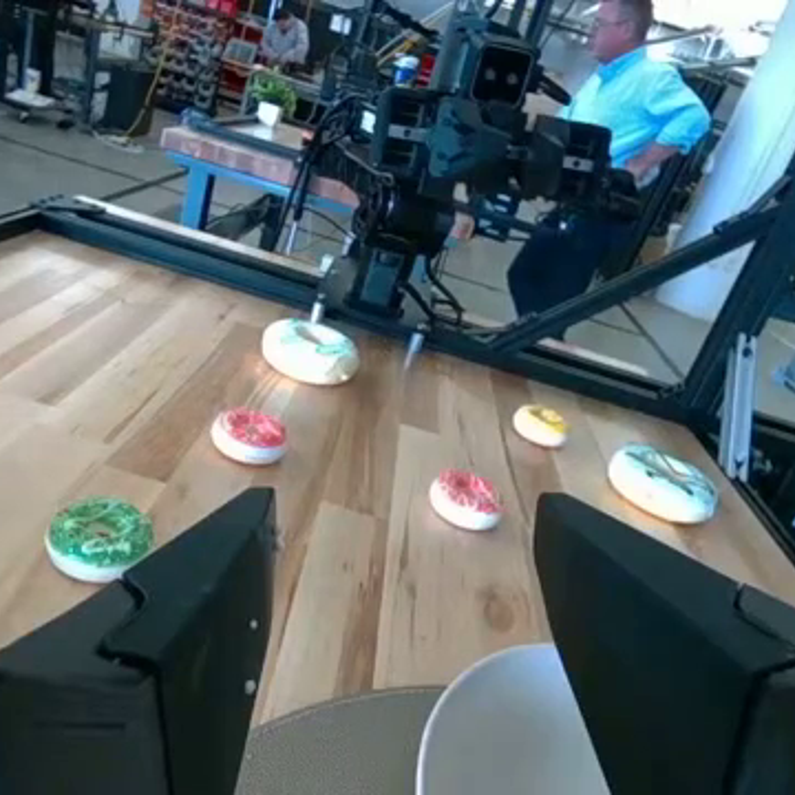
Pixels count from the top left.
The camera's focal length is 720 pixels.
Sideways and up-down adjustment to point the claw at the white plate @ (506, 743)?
4.5 centimeters right, then 15.0 centimeters down
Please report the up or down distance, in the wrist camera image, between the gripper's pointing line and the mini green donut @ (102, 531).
11.4 centimeters down
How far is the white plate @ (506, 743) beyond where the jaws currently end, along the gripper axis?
10.7 centimeters
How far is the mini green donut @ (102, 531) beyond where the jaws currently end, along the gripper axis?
19.7 centimeters
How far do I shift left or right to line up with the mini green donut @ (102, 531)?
13.0 centimeters left
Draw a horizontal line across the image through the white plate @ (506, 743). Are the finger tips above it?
yes
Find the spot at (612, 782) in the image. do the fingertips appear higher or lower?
higher
